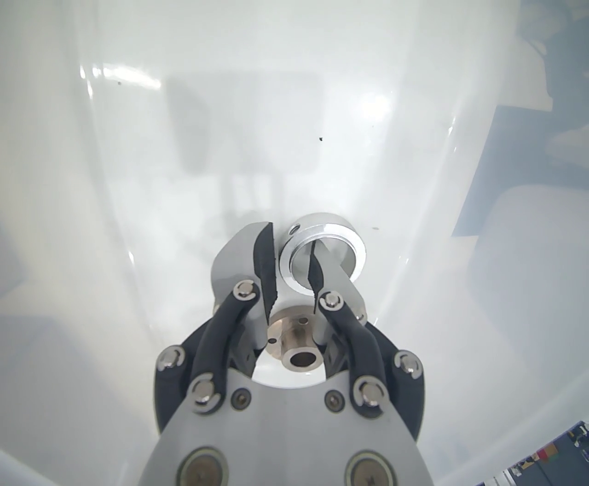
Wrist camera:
The range from the camera to the spot at (232, 377) is 63 mm.
The distance between the lens and the spot at (255, 289) is 88 mm.
The nearer to the camera, of the spot at (118, 27) and the spot at (325, 429), is the spot at (325, 429).
From the camera's viewpoint, the farther of the spot at (379, 197) and the spot at (158, 72) is the spot at (379, 197).
Seen from the camera, the spot at (251, 170) lies at a depth of 110 mm.
The Euclidean distance from the spot at (158, 72) to the spot at (255, 289) measures 99 mm.
